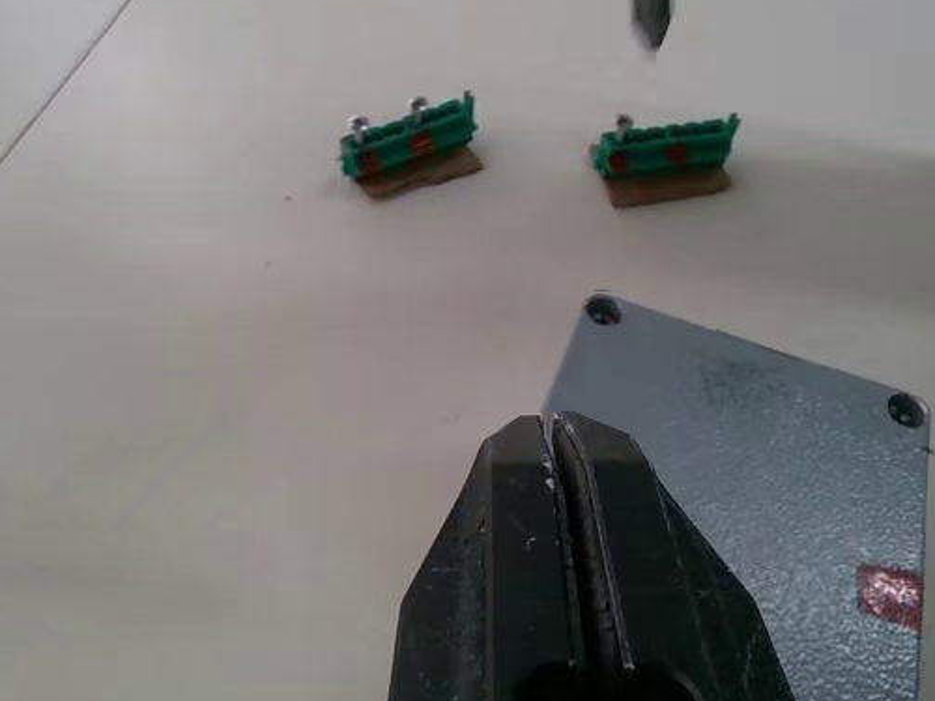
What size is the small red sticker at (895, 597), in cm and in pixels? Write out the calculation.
Real size ≈ 1.1 cm
Endpoints: (858, 593), (923, 601)
Size in pixels = √((923 - 858)² + (601 - 593)²) = 65 px
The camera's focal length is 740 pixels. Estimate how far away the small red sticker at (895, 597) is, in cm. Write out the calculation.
Depth = focal length × real size / size in pixels = 740 × 1.1 / 65 = 12.5 cm
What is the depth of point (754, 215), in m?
0.252
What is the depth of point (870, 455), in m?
0.130
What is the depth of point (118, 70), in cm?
28.2
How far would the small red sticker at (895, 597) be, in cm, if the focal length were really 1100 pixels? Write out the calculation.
Depth = focal length × real size / size in pixels = 1100 × 1.1 / 65 = 18.6 cm
